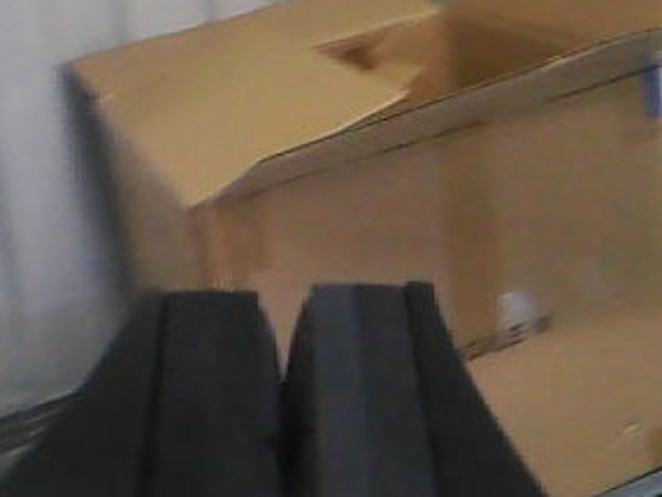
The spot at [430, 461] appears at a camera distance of 0.09 m.
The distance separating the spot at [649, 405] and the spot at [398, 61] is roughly 0.52 m.
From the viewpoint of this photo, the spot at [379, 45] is 1.49 m away.
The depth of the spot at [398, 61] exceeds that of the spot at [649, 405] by 0.22 m.
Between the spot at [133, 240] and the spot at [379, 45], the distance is 0.41 m.
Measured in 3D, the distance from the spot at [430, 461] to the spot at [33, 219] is 1.62 m.
